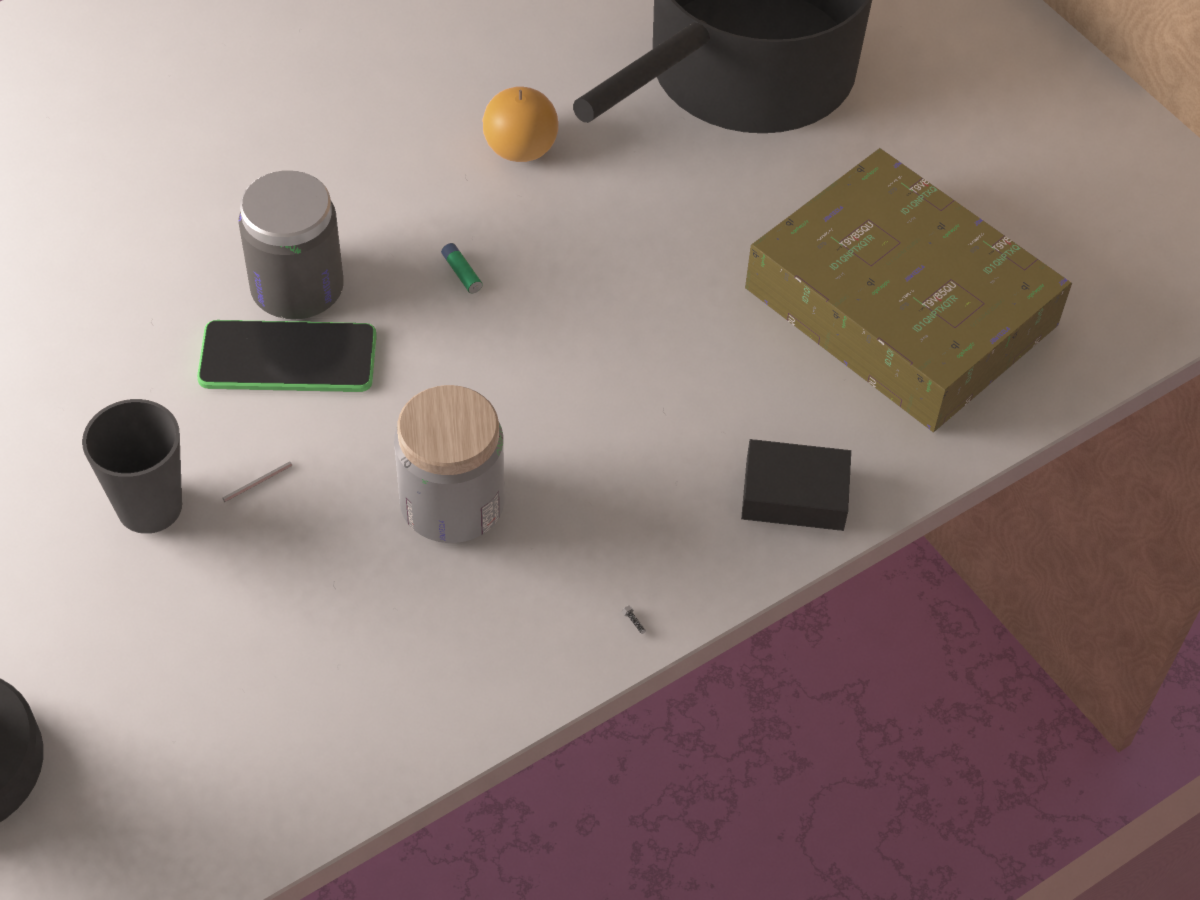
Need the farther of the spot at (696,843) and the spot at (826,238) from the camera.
spot at (696,843)
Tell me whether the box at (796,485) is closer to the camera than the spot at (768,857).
yep
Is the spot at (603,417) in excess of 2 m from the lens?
nope
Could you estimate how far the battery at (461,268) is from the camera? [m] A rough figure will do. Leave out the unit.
1.7
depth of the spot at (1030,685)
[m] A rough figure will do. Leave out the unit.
2.6
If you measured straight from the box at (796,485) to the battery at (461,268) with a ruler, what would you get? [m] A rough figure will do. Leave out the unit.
0.4
